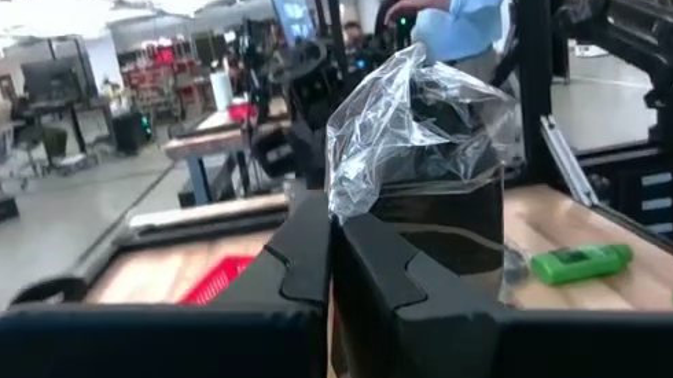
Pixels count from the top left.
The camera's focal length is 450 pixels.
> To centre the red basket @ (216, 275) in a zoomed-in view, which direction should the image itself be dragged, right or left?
right
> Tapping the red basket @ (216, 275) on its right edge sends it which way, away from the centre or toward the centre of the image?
away from the centre
